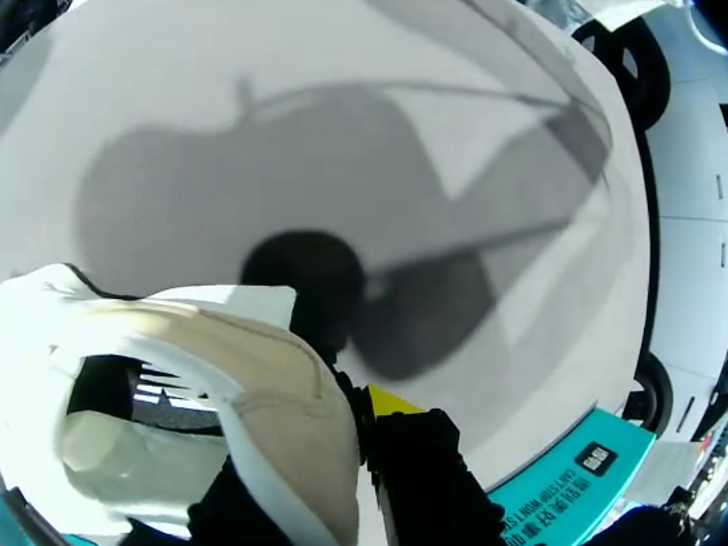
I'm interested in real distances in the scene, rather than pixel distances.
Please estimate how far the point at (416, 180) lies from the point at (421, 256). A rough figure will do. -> 0.05 m.
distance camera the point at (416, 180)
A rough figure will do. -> 0.17 m.
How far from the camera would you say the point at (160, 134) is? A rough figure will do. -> 0.12 m.
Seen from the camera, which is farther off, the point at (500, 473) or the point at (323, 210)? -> The point at (500, 473).
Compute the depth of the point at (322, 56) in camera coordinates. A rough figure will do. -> 0.15 m.
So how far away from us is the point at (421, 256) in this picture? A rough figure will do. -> 0.18 m.
